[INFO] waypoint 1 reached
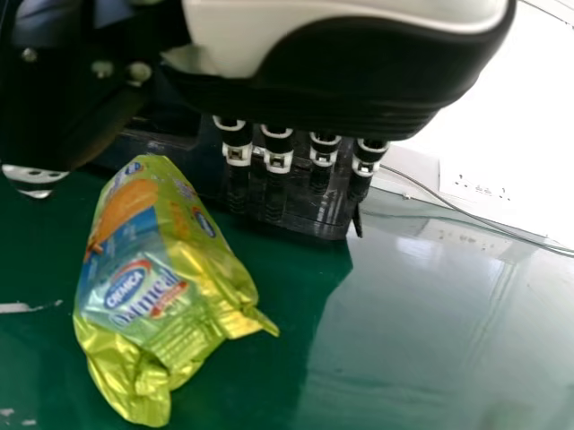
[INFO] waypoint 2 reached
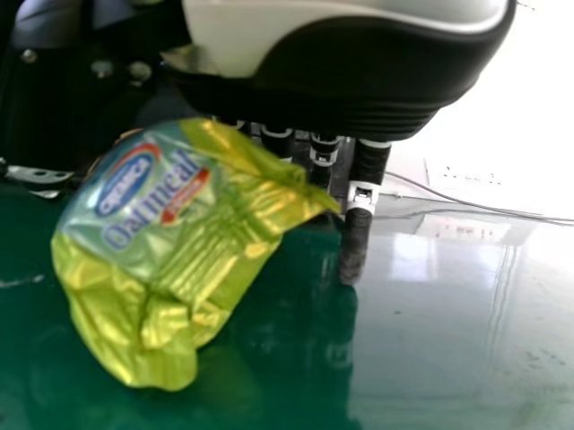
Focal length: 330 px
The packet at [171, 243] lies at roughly 65 millimetres from the camera.
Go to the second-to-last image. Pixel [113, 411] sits 75 millimetres from the camera.
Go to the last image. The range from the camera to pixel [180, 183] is 65 millimetres.
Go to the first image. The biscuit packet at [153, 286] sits 84 millimetres from the camera.
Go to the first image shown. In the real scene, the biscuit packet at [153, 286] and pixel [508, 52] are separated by 878 millimetres, point to point.
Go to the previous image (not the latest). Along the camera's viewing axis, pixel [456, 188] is 692 millimetres out.
